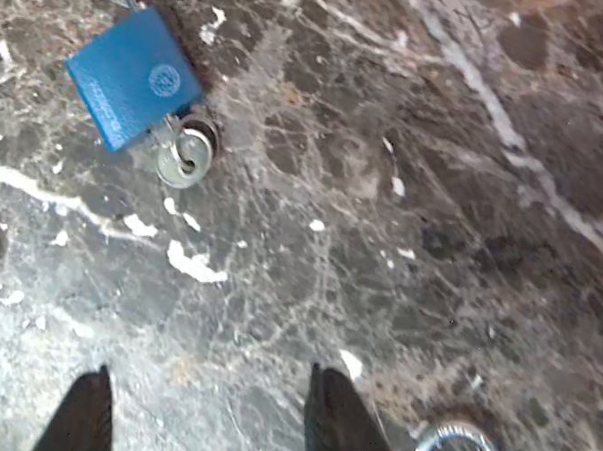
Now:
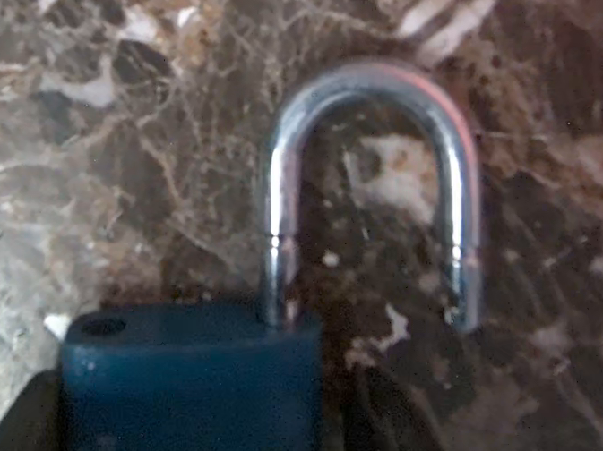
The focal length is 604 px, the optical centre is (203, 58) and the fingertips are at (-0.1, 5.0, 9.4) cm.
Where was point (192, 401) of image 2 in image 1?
[121, 43]
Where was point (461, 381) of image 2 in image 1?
[254, 31]
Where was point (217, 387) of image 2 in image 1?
[130, 36]
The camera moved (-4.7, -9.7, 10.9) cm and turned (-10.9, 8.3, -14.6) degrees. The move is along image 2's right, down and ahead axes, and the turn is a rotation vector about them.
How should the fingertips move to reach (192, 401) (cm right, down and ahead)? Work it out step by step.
Match in image 1: (121, 43)
Lens distortion: small
With the camera's turn undone = (121, 43) rotated by (10.9, -8.3, 14.6) degrees = (49, -108)
Disparity in y = -108 - 401 = -509 px
Pixels from centre = -108 - 58 = -166 px
Depth = (focal length * move down - pixels from centre * move ahead) / disparity = (604 * (-9.7) - (-166) * 10.9) / (-509) = (-5858.8 - (-1809.4)) / (-509) = -4049.4 / (-509) = 8.0 cm
Right of the camera ≈ -0.1 cm
Down from the camera ≈ 4.2 cm
From the fingertips = (right, down, depth) - fingertips = (-0.1, 4.2, 8.0) - (-0.1, 5.0, 9.4) = (0.0, -0.8, -1.4) cm
Would closing now pinch that exact spot? maybe
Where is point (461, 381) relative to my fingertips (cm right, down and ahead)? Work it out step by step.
Match in image 1: (254, 31)
Lens distortion: small
With the camera's turn undone = (254, 31) rotated by (10.9, -8.3, 14.6) degrees = (187, -82)
Disparity in y = -82 - 381 = -463 px
Pixels from centre = -82 - 58 = -140 px
Depth = (focal length * move down - pixels from centre * move ahead) / disparity = (604 * (-9.7) - (-140) * 10.9) / (-463) = (-5858.8 - (-1526)) / (-463) = -4332.8 / (-463) = 9.4 cm
Right of the camera ≈ 4.0 cm
Down from the camera ≈ 4.7 cm
From the fingertips = (right, down, depth) - fingertips = (4.0, 4.7, 9.4) - (-0.1, 5.0, 9.4) = (4.1, -0.3, 0.0) cm
Would closing now pinch that exact spot? maybe
